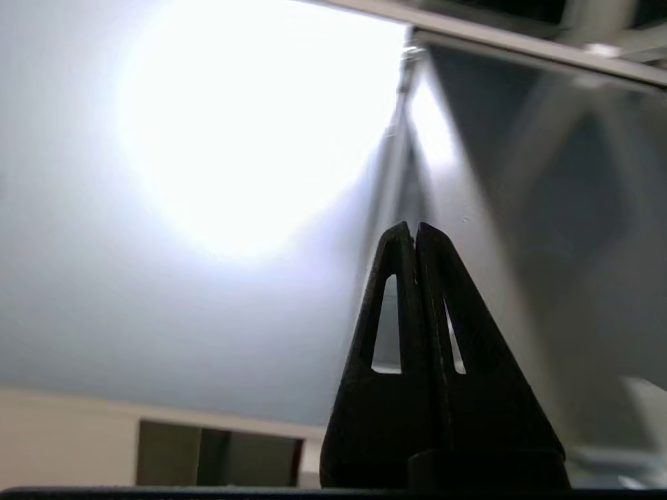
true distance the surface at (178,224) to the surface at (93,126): 0.166 meters
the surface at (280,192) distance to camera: 0.628 meters
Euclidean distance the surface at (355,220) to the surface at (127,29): 0.380 meters
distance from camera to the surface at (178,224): 0.643 meters
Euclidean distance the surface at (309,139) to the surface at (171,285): 0.284 meters
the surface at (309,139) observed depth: 0.612 meters
